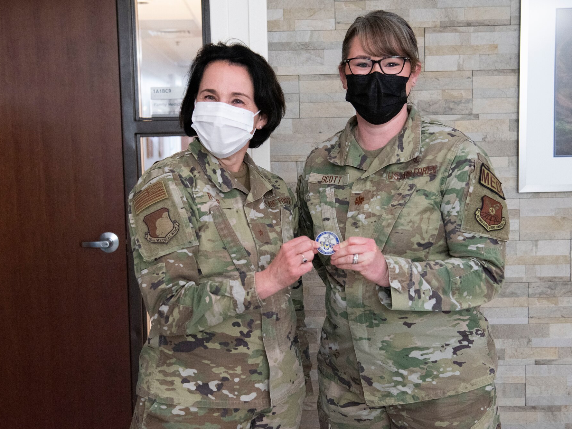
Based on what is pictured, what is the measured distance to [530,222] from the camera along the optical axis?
199cm

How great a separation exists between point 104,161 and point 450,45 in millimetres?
1560

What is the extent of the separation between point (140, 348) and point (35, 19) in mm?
1498

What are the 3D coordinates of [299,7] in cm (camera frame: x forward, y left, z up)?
(198, -6, 87)

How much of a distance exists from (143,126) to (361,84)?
3.70ft

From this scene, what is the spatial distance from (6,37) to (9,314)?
1.21m

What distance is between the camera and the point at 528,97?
6.41 feet

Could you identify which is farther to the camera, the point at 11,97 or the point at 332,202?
the point at 11,97

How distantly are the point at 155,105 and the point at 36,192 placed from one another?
0.64 metres

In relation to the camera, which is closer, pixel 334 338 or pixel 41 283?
pixel 334 338

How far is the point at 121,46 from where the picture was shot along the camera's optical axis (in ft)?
6.74

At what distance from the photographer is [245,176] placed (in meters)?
1.49

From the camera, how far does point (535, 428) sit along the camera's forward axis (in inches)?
81.1

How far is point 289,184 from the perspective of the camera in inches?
79.8

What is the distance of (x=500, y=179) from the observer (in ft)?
6.65

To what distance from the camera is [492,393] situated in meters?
1.31

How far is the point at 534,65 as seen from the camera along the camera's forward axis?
194 centimetres

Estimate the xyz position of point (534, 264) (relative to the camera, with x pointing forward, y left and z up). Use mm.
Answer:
(2004, -1061, -212)

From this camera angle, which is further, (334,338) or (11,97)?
(11,97)

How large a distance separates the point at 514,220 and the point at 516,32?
30.9 inches

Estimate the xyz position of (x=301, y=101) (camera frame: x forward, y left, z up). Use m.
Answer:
(2.02, -0.06, 0.48)
